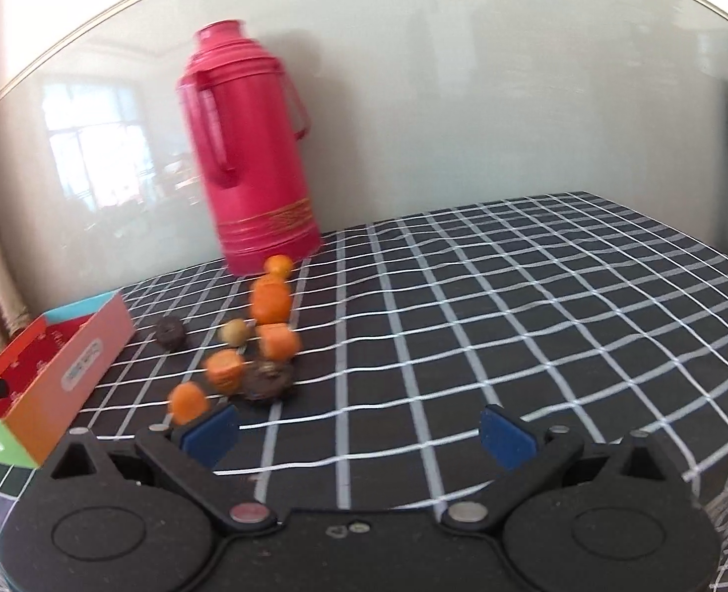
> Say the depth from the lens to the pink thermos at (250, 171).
approximately 42.1 cm
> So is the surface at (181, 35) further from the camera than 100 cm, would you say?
nope
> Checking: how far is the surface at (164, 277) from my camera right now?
approximately 56.2 cm
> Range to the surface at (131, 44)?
approximately 43.4 cm
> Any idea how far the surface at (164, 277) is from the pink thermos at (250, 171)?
approximately 27.1 cm
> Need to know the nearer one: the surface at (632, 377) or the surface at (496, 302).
the surface at (632, 377)
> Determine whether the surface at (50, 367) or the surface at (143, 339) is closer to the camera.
the surface at (50, 367)
